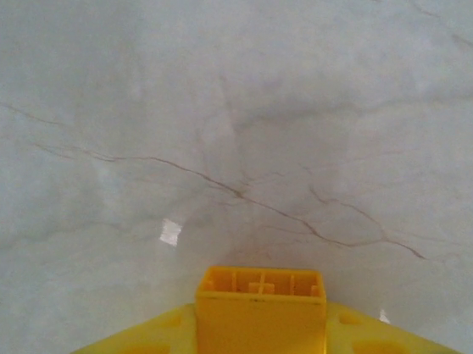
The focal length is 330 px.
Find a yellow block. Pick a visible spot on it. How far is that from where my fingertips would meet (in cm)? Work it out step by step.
Where the fingertips would meet: at (259, 323), depth ≈ 9.3 cm
Yellow block: at (261, 317), depth ≈ 7.8 cm
Forward = object depth - fingertip depth = 7.8 - 9.3 = -1.5 cm
Right of the fingertips ≈ 0.0 cm
Down from the fingertips ≈ -0.7 cm
Distance = √(forward² + right² + down²) = √((-1.5)² + 0.0² + (-0.7)²) = 1.7 cm
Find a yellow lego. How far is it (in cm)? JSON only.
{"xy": [261, 335], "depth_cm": 7.9}
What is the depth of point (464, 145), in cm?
8.1
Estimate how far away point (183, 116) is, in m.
0.09
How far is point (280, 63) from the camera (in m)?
0.08
